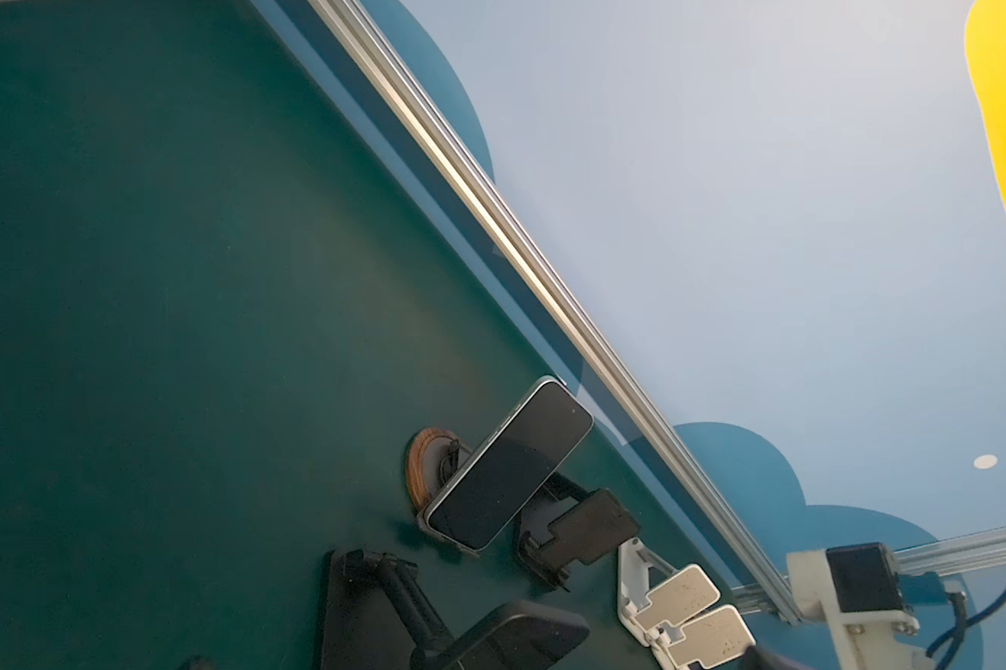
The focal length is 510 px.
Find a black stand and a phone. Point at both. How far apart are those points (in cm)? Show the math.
Black stand: at (560, 535), depth ≈ 46.3 cm
Phone: at (504, 471), depth ≈ 39.2 cm
Gap across the image ≈ 8.7 cm
Depth gap = 46.3 - 39.2 = 7.1 cm
Straight-line distance = √(gap across the image² + depth gap²) = √(8.7² + 7.1²) = 11.2 cm
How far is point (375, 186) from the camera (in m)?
0.53
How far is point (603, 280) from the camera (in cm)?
61.8
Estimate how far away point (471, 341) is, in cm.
55.3
